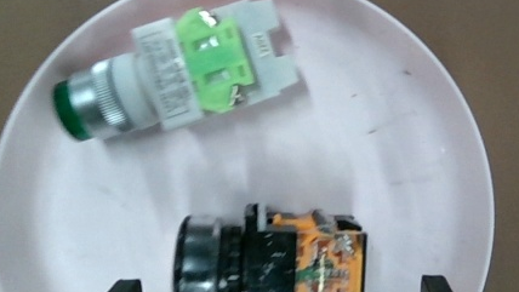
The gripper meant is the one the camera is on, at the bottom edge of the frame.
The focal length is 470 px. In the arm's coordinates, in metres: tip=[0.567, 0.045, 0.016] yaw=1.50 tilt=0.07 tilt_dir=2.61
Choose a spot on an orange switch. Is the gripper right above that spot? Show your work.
Orange switch: pixel (275, 267)
Going straight down, the gripper lands at: (284, 288)
Gap right in the picture ≈ -0.003 m
Gap up in the picture ≈ 0.008 m
Picture right, in the arm's axes = (cos(yaw), sin(yaw)) = (cos(1.50), sin(1.50)) = (0.071, 0.997)
Picture up, in the arm's axes = (-sin(yaw), cos(yaw)) = (-0.997, 0.071)
Move = gap right × picture right + gap up × picture up = -0.003 × (0.071, 0.997) + 0.008 × (-0.997, 0.071) = (-0.008, -0.002) m
Goal = tip + move = (0.567, 0.045) + (-0.008, -0.002) = (0.559, 0.043) m
Distance to move = √((-0.008)² + (-0.002)²) = 0.008 m
Lined up (within 0.02 m)? 0.008 < 0.02, so yes
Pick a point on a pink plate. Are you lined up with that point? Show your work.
Pink plate: pixel (432, 119)
Going straight down, the gripper lands at: (284, 288)
Gap right in the picture ≈ 0.059 m
Gap up in the picture ≈ 0.057 m
Picture right, in the arm's axes = (cos(yaw), sin(yaw)) = (cos(1.50), sin(1.50)) = (0.071, 0.997)
Picture up, in the arm's axes = (-sin(yaw), cos(yaw)) = (-0.997, 0.071)
Move = gap right × picture right + gap up × picture up = 0.059 × (0.071, 0.997) + 0.057 × (-0.997, 0.071) = (-0.053, 0.063) m
Goal = tip + move = (0.567, 0.045) + (-0.053, 0.063) = (0.514, 0.108) m
Distance to move = √((-0.053)² + 0.063²) = 0.082 m
Lined up (within 0.02 m)? 0.082 ≥ 0.02, so no
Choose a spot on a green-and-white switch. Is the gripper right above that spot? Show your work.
Green-and-white switch: pixel (183, 74)
Going straight down, the gripper lands at: (284, 288)
Gap right in the picture ≈ -0.032 m
Gap up in the picture ≈ 0.075 m
Picture right, in the arm's axes = (cos(yaw), sin(yaw)) = (cos(1.50), sin(1.50)) = (0.071, 0.997)
Picture up, in the arm's axes = (-sin(yaw), cos(yaw)) = (-0.997, 0.071)
Move = gap right × picture right + gap up × picture up = -0.032 × (0.071, 0.997) + 0.075 × (-0.997, 0.071) = (-0.077, -0.027) m
Goal = tip + move = (0.567, 0.045) + (-0.077, -0.027) = (0.490, 0.018) m
Distance to move = √((-0.077)² + (-0.027)²) = 0.082 m
Lined up (within 0.02 m)? 0.082 ≥ 0.02, so no
